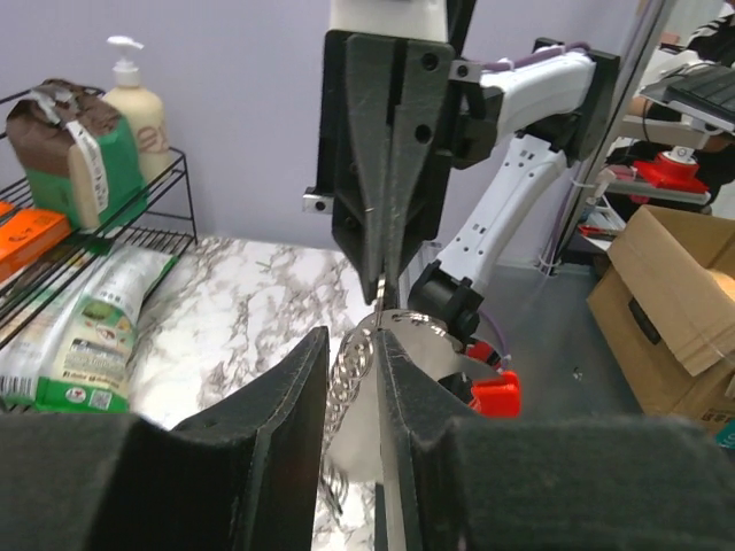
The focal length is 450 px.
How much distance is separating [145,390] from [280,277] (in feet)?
0.927

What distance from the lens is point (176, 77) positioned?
71.1cm

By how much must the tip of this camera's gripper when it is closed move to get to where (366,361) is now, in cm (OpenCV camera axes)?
(0.5, 1.3, 3.2)

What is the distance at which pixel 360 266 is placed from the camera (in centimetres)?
21.4

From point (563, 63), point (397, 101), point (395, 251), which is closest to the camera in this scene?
point (395, 251)

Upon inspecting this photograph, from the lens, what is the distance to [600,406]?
0.618 metres

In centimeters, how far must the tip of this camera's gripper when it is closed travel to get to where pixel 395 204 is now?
7.2

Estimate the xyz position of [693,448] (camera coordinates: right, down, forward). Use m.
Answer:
(0.023, 0.012, 0.032)

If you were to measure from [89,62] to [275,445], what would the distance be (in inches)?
33.30

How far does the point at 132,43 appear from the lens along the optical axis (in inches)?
22.21

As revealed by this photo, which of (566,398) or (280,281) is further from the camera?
(280,281)

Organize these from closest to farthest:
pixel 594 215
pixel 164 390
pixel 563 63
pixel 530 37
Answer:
pixel 563 63
pixel 164 390
pixel 530 37
pixel 594 215

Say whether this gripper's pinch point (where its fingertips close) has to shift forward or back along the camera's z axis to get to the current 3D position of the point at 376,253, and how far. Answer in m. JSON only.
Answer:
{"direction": "forward", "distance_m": 0.042}

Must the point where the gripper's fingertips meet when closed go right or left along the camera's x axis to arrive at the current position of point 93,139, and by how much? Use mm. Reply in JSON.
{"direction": "left", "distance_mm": 298}

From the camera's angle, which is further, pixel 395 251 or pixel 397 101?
pixel 397 101

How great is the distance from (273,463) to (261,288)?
680 millimetres

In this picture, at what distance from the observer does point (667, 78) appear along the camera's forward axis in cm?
60.9

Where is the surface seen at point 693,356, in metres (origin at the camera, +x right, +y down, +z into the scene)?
(0.373, 0.087, 0.514)

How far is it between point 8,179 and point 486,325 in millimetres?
868

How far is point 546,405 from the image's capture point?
607 millimetres

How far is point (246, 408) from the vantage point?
0.081m

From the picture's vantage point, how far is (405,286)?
30.62 inches

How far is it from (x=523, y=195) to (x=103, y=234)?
0.507 meters

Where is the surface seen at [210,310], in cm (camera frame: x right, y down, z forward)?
(-23.8, 4.4, 67.0)

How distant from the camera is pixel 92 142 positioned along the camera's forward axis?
48.5 cm

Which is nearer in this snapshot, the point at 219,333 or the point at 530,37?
the point at 219,333

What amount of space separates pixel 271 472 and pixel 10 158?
969 millimetres
